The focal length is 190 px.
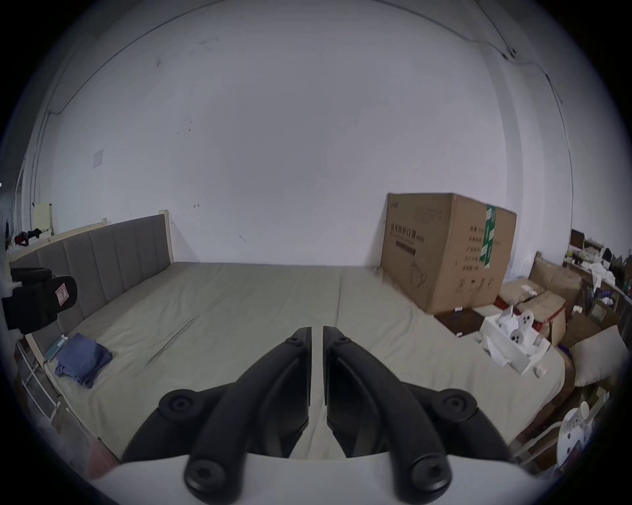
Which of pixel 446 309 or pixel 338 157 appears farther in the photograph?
pixel 338 157

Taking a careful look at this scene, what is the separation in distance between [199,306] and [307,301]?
45.0 cm

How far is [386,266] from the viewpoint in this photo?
113.5 centimetres

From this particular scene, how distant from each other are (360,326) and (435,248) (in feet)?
1.42

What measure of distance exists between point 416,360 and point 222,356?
0.55 metres

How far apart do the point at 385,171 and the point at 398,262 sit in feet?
1.92

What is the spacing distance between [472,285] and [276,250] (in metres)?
1.11

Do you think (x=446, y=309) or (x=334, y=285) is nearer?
(x=446, y=309)

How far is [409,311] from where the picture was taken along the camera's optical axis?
69.1 cm

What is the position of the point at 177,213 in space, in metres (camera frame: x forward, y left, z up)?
(1.056, 0.963, 0.274)

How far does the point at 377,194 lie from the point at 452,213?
61.3cm

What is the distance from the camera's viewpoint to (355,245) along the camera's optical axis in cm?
120.3

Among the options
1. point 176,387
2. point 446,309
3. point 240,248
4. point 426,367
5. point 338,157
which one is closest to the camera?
point 176,387

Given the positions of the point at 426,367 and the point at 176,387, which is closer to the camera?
the point at 176,387

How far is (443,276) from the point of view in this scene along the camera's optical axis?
62.7 centimetres

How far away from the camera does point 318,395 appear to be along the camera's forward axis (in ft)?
1.13

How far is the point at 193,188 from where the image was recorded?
1023 millimetres

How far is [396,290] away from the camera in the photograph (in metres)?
0.88

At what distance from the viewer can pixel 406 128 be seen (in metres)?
0.98

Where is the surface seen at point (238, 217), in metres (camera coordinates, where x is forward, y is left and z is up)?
(1.103, 0.488, 0.223)

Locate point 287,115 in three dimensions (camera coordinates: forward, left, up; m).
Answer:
(0.941, 0.174, 0.840)

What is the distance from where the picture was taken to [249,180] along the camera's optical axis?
104.6cm

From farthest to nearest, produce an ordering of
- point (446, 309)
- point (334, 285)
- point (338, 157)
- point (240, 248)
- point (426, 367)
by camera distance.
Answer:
point (240, 248), point (338, 157), point (334, 285), point (446, 309), point (426, 367)
